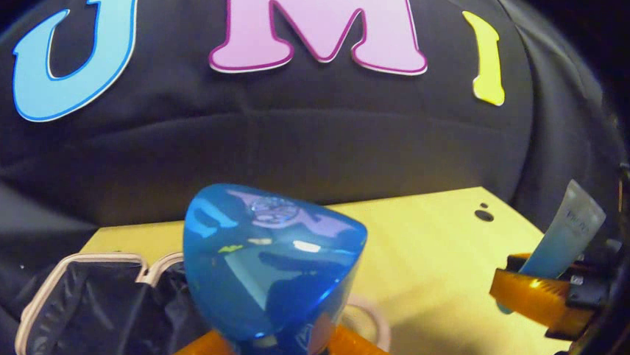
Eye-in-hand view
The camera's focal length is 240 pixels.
- From the camera, how far is the point at <168, 290>?
A: 24.9 cm
B: 47.0 cm
- A
- Can you measure the point at <165, 111> to the point at <168, 290>?
A: 5.3 cm
B: 9.5 cm
C: 17.0 cm
D: 30.6 cm
- D
- The point at <226, 244> and the point at <269, 152>: which of them is farther from the lens?
A: the point at <269, 152>
B: the point at <226, 244>
- A
- how much behind the point at <165, 111> is the point at <365, 138>
A: 6.0 cm
B: 11.0 cm
- B
